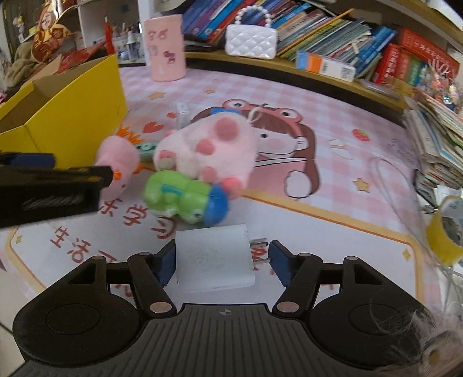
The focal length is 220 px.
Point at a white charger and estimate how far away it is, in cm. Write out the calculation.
Position in the image: (214, 257)
Endpoints: (176, 263), (251, 255)
Size in pixels = sqrt((251 - 176)**2 + (263 - 255)**2) = 75 px
True size ~ 4.4 cm
Depth = focal length * true size / size in pixels = 220 * 4.4 / 75 = 12.9 cm
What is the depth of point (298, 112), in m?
0.358
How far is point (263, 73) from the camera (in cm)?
48.2
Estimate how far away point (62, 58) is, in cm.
57.2
